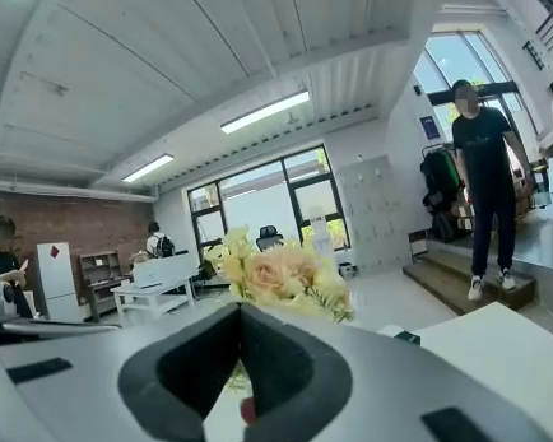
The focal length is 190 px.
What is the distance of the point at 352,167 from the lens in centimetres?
304.1

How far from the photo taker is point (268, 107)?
2053mm

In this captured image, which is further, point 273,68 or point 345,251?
point 345,251

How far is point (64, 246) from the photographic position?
1.863 meters

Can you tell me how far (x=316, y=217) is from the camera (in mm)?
3352

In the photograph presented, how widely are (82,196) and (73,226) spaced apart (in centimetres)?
60.8

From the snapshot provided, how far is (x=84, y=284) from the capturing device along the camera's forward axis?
2409mm

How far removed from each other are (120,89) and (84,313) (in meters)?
3.866

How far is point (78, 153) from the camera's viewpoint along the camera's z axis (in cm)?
191.7

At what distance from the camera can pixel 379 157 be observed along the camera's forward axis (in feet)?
9.632

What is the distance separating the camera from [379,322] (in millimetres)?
1678

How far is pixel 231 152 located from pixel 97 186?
119.67 inches

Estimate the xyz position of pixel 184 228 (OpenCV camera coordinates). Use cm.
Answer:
(-215.3, 19.7, 416.4)

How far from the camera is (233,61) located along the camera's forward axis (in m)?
1.614

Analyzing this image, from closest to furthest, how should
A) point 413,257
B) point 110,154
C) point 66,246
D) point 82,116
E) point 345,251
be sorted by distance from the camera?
point 82,116 < point 66,246 < point 110,154 < point 413,257 < point 345,251

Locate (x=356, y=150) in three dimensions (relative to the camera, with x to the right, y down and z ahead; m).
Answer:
(1.525, -1.288, 3.456)

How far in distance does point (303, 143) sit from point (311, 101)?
1.047 meters

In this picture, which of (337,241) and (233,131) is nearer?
(233,131)

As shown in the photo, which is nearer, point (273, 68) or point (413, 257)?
point (273, 68)

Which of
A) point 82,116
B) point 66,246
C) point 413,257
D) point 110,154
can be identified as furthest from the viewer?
point 413,257

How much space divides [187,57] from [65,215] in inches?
140.00

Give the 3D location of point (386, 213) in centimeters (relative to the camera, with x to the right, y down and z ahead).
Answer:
(175.0, -10.7, 293.8)

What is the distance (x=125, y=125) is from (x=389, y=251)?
4302 millimetres
